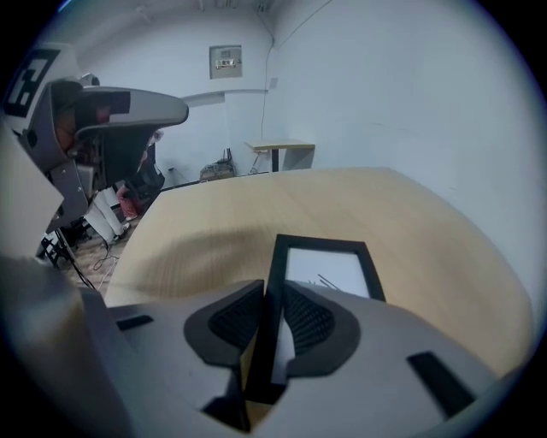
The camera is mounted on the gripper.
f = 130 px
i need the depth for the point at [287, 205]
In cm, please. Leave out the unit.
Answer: 23.5
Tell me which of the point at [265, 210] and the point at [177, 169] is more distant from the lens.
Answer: point at [177, 169]
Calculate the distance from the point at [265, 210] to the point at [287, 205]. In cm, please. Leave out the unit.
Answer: 4.2
